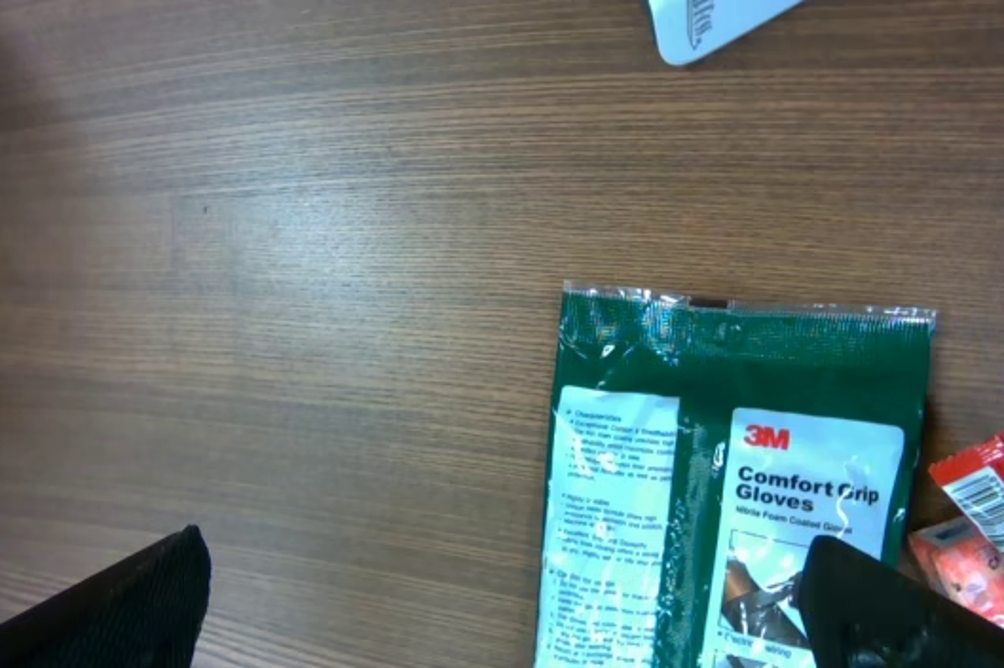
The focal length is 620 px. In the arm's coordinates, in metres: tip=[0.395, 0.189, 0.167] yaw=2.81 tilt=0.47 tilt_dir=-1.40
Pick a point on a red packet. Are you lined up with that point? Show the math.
Red packet: pixel (985, 481)
Where the gripper would land: (602, 416)
Offset right in the image ≈ 0.129 m
Offset up in the image ≈ -0.014 m
Image right, in the arm's axes = (cos(yaw), sin(yaw)) = (cos(2.81), sin(2.81)) = (-0.946, 0.326)
Image up, in the arm's axes = (-sin(yaw), cos(yaw)) = (-0.326, -0.946)
Move = offset right × image right + offset up × image up = 0.129 × (-0.946, 0.326) + (-0.014) × (-0.326, -0.946) = (-0.117, 0.055) m
New position = tip + move = (0.395, 0.189) + (-0.117, 0.055) = (0.278, 0.244) m
Distance to move = √((-0.117)² + 0.055²) = 0.129 m
Lined up (within 0.02 m)? 0.129 ≥ 0.02, so no
